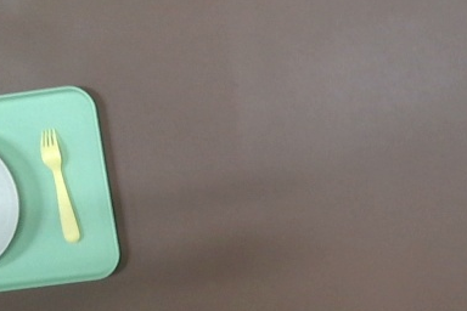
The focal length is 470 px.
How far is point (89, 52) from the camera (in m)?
0.627
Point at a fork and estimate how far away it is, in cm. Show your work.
Location: (50, 148)
Edges: (45, 131), (71, 242)
Span in pixels = √((71 − 45)² + (242 − 131)²) = 114 px
True span ≈ 15.6 cm
Depth = focal length × true span ÷ span in pixels = 470 × 15.6 ÷ 114 = 64.3 cm
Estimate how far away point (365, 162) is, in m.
0.635
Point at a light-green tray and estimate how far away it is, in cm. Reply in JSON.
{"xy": [7, 123], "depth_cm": 63.3}
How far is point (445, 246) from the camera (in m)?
0.643
